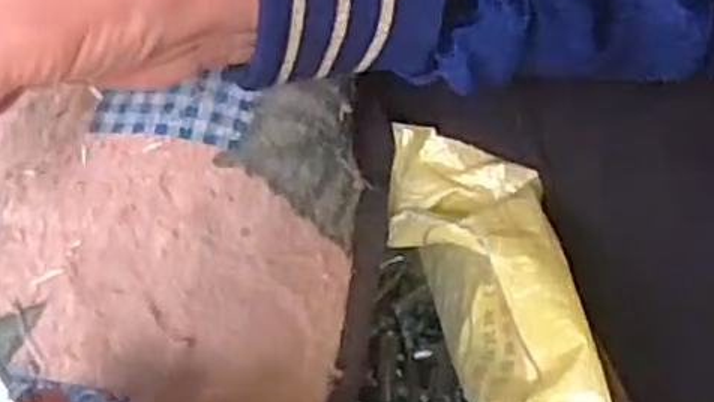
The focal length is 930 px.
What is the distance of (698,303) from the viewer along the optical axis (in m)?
0.446

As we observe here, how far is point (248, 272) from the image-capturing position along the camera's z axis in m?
0.355

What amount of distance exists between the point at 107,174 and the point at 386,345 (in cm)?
24.8

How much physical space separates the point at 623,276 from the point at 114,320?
24.6 cm

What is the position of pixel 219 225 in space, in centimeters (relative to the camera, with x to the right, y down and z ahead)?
(-5.2, 0.9, 35.4)

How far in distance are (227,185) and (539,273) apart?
4.97 inches

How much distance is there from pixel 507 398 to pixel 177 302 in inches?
5.12

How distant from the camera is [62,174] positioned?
36.3 centimetres

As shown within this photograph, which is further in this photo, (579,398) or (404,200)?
(404,200)

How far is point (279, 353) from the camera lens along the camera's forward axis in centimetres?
36.3

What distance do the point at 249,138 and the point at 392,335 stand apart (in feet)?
0.748

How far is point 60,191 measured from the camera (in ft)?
1.174

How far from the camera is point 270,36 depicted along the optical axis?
30.9 centimetres

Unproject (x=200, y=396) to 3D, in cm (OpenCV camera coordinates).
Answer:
(-5.5, 6.9, 33.0)

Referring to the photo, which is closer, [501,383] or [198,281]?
[198,281]

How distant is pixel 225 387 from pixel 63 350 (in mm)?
59

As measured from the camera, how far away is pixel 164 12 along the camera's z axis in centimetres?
27.5

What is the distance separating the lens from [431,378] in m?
0.563

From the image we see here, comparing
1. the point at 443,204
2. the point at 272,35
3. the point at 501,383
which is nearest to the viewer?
the point at 272,35

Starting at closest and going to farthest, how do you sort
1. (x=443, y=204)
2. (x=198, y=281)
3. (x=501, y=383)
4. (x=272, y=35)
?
(x=272, y=35) → (x=198, y=281) → (x=501, y=383) → (x=443, y=204)

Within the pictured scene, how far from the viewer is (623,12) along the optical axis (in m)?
0.333

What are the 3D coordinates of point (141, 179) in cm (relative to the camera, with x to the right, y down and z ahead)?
(-8.3, -0.8, 35.6)

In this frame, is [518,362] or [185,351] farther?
[518,362]
